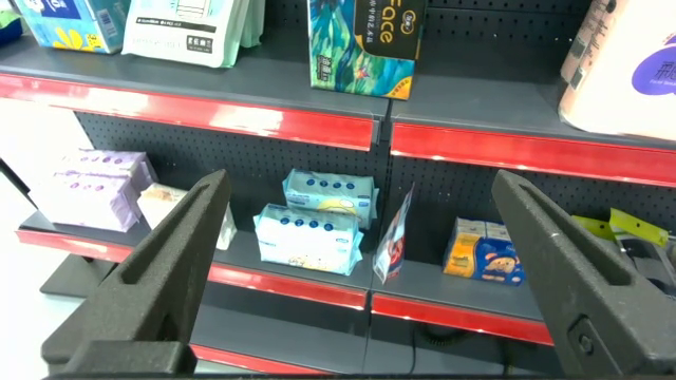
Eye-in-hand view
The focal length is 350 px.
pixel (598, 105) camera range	38.5 cm.
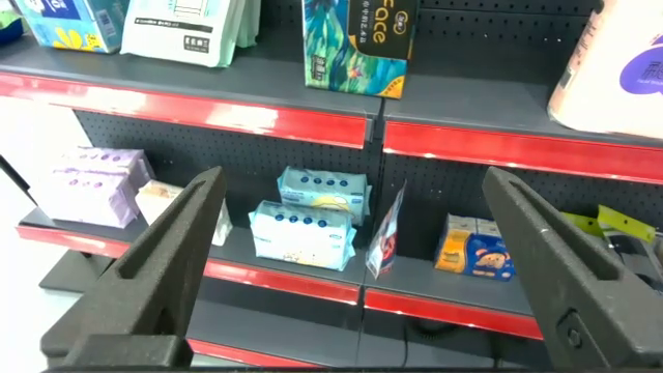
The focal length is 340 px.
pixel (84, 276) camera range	139.9 cm.
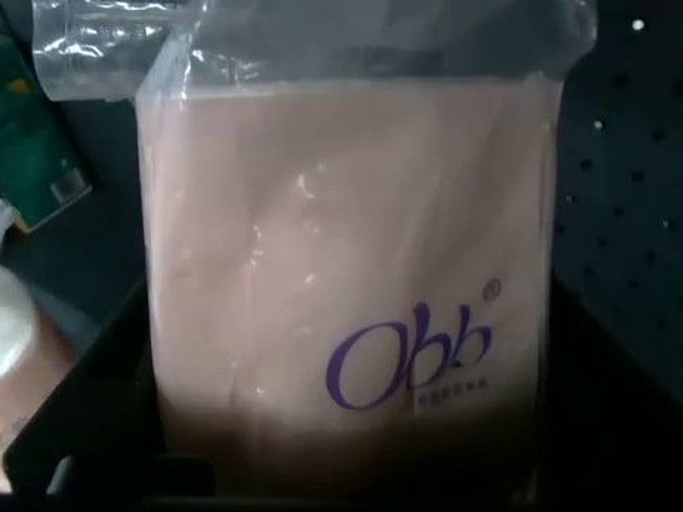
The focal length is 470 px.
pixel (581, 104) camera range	27.6 cm.
